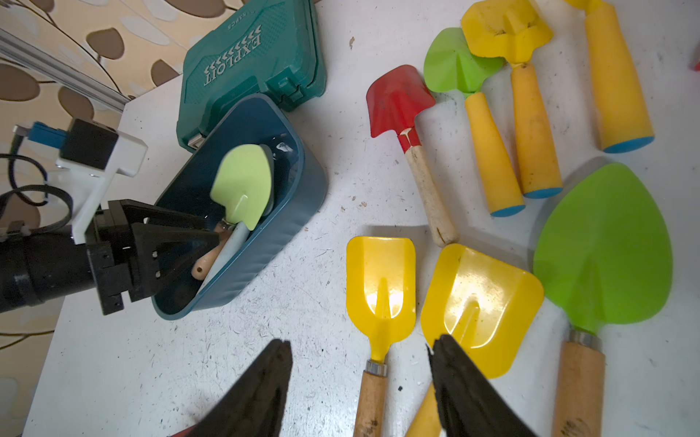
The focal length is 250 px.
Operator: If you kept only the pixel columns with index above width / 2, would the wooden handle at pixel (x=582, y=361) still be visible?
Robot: yes
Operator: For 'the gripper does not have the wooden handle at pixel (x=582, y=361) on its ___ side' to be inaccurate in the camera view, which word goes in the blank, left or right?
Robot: right
